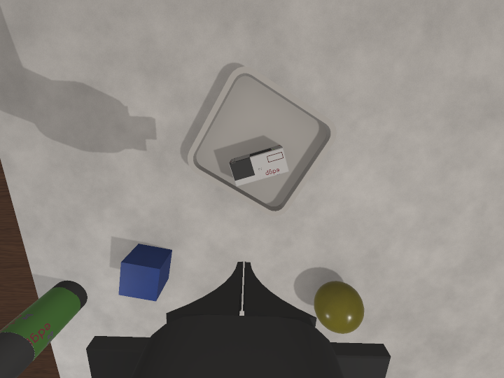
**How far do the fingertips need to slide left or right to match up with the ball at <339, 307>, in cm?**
Probably 11 cm right.

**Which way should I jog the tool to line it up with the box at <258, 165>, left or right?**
right

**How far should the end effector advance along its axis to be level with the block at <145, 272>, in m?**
About 0.13 m along the axis.

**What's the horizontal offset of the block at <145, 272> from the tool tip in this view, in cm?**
Around 12 cm left.

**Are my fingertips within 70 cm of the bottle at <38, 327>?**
Yes.

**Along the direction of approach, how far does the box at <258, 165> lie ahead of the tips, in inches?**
Roughly 6 in ahead of the tips.

